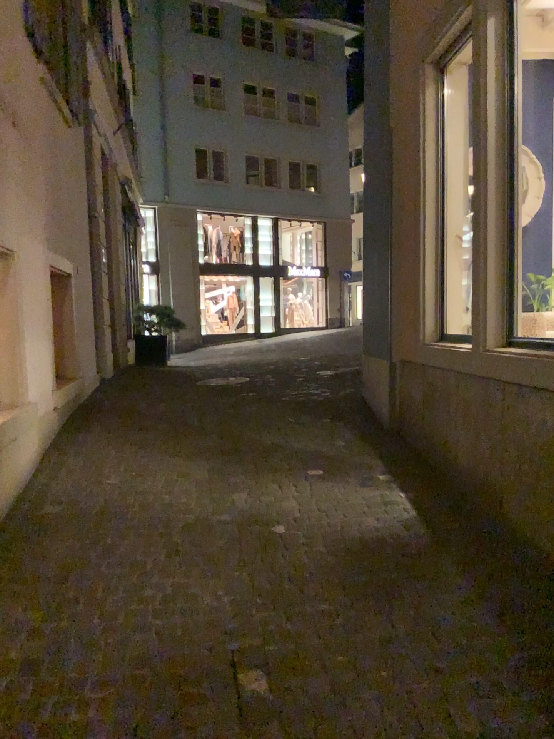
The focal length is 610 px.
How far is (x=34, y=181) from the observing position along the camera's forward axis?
4418mm

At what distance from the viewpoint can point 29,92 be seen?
4.32 metres

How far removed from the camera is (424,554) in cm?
299

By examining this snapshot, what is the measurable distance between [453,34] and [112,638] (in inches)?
148

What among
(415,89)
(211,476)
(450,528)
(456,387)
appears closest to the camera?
(450,528)

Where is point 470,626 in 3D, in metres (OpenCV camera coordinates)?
(0.75, 1.03, 2.37)

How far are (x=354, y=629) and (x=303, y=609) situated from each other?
0.25 meters

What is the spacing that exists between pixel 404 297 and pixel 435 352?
0.87m

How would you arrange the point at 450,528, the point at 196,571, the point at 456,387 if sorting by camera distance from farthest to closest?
the point at 456,387 > the point at 450,528 > the point at 196,571

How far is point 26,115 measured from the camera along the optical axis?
421 cm

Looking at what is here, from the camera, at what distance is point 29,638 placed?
2.31 m

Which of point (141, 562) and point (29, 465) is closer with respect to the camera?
point (141, 562)

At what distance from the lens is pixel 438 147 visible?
14.5 ft

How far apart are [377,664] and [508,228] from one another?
2.39 meters

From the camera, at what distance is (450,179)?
4.38 m

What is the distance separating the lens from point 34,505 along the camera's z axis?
3.58 meters

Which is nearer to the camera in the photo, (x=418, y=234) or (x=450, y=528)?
(x=450, y=528)

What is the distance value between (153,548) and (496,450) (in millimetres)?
1846

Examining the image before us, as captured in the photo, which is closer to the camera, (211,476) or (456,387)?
(456,387)

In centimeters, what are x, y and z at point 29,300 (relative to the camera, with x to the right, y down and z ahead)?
(-171, -42, 425)

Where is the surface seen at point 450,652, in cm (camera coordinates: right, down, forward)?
(63, 106, 223)

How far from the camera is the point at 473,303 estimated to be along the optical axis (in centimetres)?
358

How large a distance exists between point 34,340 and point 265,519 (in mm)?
2171
